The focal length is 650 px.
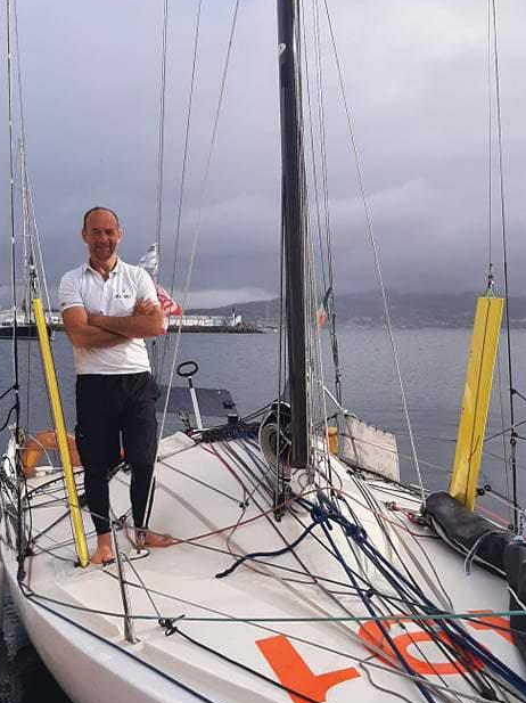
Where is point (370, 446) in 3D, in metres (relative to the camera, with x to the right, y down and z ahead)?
(0.96, 0.85, 5.76)

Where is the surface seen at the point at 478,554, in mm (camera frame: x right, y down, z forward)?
(1225, 1150, 3563)

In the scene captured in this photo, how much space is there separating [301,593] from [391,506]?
1.49 m

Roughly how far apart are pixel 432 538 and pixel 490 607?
0.82 meters

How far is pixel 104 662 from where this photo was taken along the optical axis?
2649 millimetres

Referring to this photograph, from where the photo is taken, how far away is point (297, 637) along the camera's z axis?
2717 mm

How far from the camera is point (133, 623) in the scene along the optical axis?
9.46ft

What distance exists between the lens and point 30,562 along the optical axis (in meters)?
3.84

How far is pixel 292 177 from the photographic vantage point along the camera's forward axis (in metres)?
3.88

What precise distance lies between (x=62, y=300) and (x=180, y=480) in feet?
4.55

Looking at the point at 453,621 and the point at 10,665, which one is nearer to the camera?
the point at 453,621

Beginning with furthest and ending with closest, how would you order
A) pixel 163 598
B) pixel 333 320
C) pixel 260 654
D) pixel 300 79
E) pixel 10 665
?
pixel 333 320 → pixel 10 665 → pixel 300 79 → pixel 163 598 → pixel 260 654

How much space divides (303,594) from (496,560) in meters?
1.14

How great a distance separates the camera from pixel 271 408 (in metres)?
4.21

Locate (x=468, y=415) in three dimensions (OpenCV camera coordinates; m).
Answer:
(1.36, 0.43, 4.26)

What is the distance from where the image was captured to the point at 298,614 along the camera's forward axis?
2934mm

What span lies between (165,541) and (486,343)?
93.2 inches

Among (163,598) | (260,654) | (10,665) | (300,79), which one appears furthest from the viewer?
(10,665)

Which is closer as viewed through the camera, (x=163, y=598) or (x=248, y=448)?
(x=163, y=598)

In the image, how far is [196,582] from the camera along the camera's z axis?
3.31m

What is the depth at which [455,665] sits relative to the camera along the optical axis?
2.47m

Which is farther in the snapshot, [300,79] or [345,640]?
[300,79]

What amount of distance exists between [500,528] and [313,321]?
1702mm
